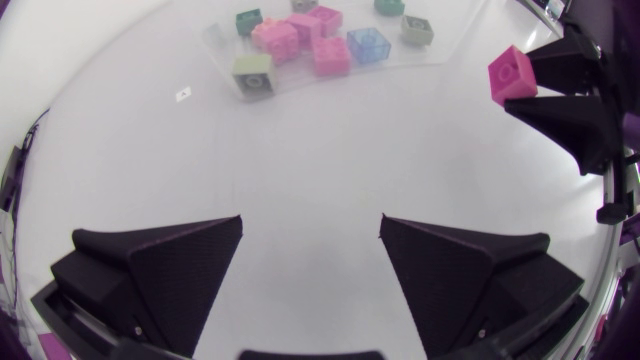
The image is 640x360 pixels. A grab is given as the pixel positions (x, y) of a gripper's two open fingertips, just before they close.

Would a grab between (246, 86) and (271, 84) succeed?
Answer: No

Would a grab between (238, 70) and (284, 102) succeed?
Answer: Yes

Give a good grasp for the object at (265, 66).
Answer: [[228, 88], [291, 82]]

